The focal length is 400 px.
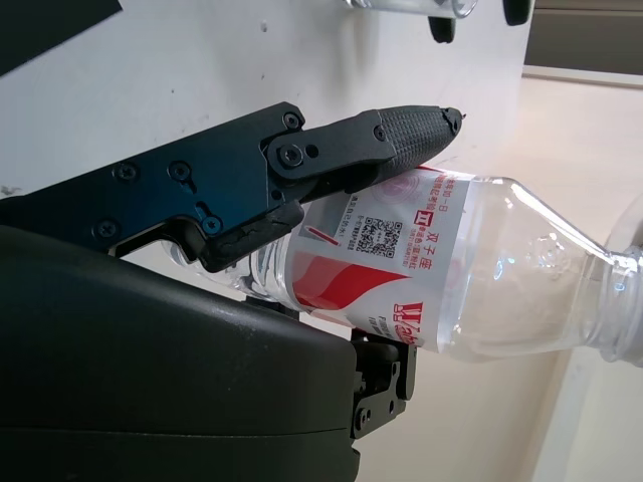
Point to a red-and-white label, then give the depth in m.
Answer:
(402, 272), 0.099 m

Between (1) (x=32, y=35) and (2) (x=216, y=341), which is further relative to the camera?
(1) (x=32, y=35)

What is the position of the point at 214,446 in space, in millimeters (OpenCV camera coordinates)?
(-18, 32, 61)

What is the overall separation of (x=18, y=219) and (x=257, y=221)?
0.132 ft

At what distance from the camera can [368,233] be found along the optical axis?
10.3cm

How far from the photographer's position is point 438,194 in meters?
0.101

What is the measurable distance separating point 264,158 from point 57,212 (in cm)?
3.8

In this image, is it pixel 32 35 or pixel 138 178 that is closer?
pixel 138 178

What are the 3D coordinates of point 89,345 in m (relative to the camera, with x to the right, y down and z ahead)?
(-0.031, 0.013, 0.050)

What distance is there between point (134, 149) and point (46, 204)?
0.439 feet

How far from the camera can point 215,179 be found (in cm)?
7.8

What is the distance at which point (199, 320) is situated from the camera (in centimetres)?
6.0

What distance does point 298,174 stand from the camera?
84 millimetres

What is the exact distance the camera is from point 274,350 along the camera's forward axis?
0.227 feet

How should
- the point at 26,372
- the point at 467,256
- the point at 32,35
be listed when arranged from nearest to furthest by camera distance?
1. the point at 26,372
2. the point at 467,256
3. the point at 32,35

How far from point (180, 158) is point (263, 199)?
0.058 ft

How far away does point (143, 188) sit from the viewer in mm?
72

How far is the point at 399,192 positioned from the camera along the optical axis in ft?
0.342
